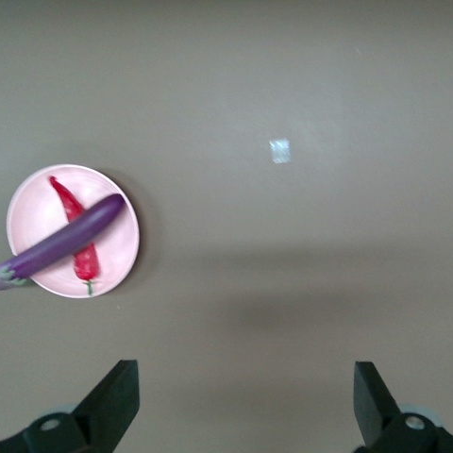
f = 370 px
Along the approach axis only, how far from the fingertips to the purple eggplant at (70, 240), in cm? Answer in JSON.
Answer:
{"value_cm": 35.0}
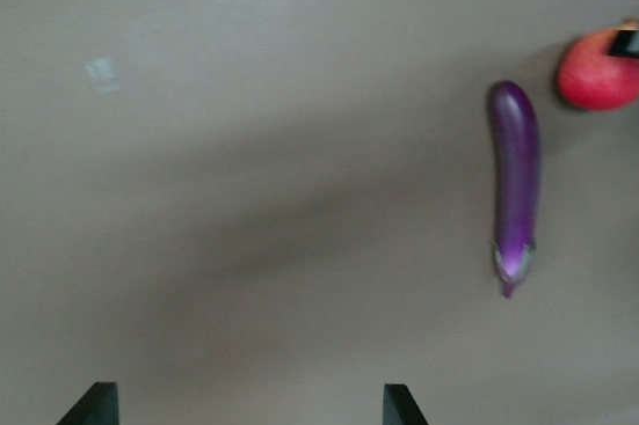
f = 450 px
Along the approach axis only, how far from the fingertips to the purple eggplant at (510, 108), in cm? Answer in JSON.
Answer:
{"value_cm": 29.5}
